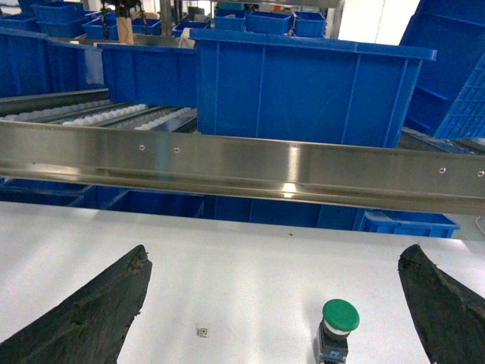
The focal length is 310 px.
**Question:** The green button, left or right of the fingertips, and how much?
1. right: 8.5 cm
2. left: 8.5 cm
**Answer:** 1.

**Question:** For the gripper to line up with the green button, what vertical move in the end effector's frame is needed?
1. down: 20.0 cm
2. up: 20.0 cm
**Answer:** 1.

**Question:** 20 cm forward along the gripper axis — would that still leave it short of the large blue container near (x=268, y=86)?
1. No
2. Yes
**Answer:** 2.

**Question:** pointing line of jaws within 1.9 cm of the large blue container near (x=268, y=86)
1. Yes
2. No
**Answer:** 2.

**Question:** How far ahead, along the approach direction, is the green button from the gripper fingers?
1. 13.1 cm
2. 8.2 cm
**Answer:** 1.

